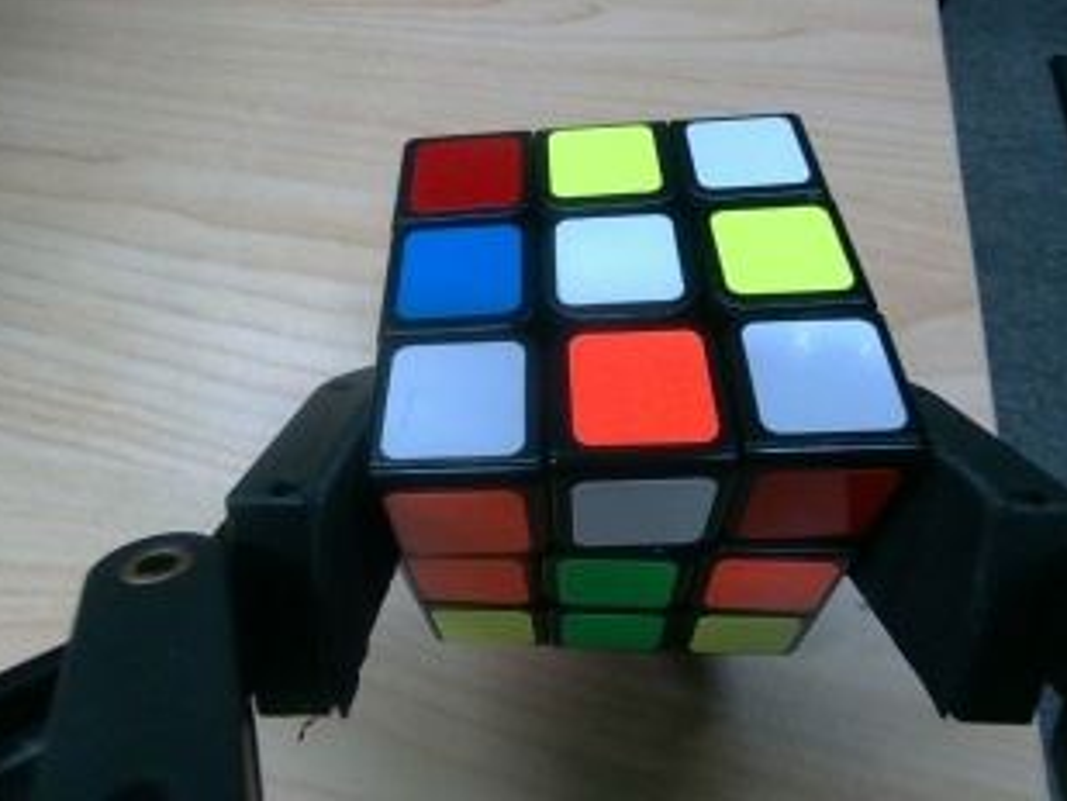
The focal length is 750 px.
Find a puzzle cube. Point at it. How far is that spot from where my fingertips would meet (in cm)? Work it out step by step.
Where the fingertips would meet: pixel (599, 444), depth ≈ 11.2 cm
Puzzle cube: pixel (623, 388), depth ≈ 7.5 cm
Forward = object depth − fingertip depth = 7.5 − 11.2 = -3.7 cm
Right of the fingertips ≈ -0.1 cm
Down from the fingertips ≈ -0.8 cm
Distance = √(forward² + right² + down²) = √((-3.7)² + (-0.1)² + (-0.8)²) = 3.8 cm
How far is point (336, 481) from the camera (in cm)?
7.1
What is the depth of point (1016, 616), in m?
0.068
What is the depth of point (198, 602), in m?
0.060
